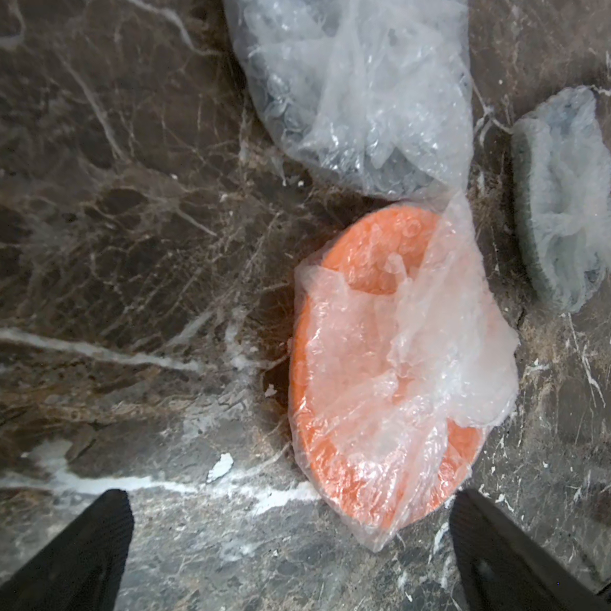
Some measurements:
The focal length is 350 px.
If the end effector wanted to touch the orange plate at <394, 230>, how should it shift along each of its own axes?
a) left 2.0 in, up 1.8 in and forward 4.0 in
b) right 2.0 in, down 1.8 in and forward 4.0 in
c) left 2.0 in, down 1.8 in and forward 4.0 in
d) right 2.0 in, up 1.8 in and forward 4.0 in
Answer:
d
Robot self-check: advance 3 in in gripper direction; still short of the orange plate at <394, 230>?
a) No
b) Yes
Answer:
b
